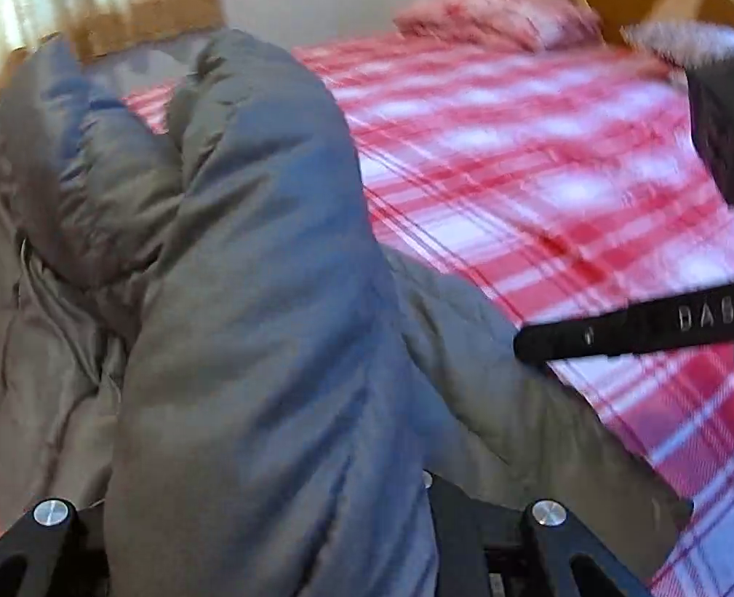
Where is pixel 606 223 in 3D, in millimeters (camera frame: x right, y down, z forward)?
(193, -55, 318)

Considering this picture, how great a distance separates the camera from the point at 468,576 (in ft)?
0.20

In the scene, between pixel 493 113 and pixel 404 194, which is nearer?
pixel 404 194

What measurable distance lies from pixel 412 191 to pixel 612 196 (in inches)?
7.24

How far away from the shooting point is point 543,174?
1.280ft

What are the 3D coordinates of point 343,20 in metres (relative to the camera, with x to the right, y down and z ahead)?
(-0.070, -1.403, 1.956)

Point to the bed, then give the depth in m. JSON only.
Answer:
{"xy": [545, 180], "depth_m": 0.380}

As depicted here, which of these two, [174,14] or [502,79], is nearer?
[502,79]

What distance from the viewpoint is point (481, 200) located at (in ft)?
1.17

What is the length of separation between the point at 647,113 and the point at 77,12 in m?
2.01

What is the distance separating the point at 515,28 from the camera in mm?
945

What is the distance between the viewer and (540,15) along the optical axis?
91.6 cm

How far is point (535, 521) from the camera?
7.1 cm

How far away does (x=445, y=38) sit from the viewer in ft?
3.31

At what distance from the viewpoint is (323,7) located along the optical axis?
1874mm

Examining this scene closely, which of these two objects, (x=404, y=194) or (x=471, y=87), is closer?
(x=404, y=194)

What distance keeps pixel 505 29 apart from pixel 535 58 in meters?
0.23

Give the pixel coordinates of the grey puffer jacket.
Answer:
(233, 298)

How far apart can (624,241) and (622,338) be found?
0.21 metres
